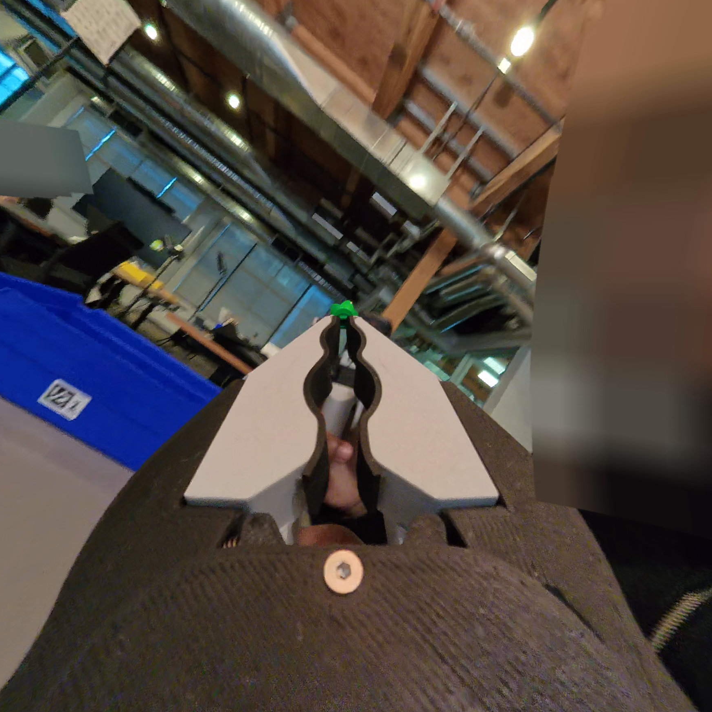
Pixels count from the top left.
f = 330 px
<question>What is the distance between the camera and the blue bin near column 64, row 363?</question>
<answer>0.36 m</answer>
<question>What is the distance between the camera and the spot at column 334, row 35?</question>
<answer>2.80 m</answer>
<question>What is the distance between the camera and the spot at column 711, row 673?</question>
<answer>0.19 m</answer>
